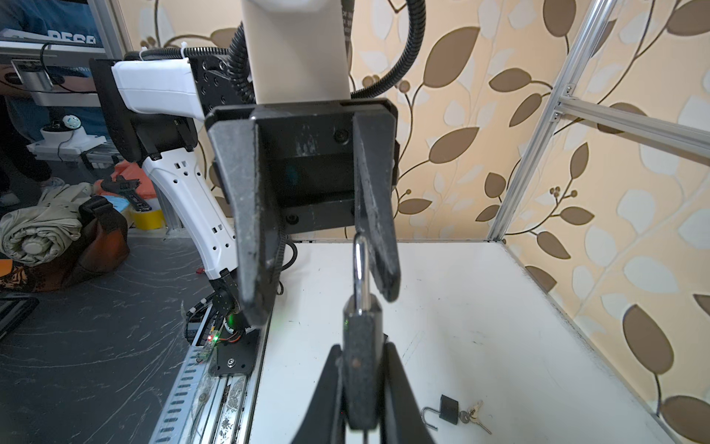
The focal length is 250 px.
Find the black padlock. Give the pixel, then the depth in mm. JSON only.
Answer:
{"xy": [361, 361], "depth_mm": 70}

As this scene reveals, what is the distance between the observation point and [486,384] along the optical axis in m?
0.467

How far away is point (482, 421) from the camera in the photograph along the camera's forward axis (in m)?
0.417

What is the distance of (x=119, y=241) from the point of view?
564 mm

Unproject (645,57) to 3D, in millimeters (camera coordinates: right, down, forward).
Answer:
(575, -305, 509)

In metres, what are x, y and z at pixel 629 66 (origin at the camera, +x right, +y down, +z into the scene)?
(0.571, -0.303, 0.535)

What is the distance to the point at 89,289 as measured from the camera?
51.8cm

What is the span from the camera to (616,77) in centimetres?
55.7

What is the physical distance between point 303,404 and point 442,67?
720 mm

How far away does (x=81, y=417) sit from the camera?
358 millimetres

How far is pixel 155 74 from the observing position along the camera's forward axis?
0.866ft

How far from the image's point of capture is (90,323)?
1.526 ft

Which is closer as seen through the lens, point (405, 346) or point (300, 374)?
point (300, 374)

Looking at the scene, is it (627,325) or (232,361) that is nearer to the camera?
(232,361)

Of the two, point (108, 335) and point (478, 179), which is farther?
point (478, 179)

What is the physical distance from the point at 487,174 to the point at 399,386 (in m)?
0.829

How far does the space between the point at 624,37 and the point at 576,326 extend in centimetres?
63.1

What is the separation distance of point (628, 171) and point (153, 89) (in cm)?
83.7
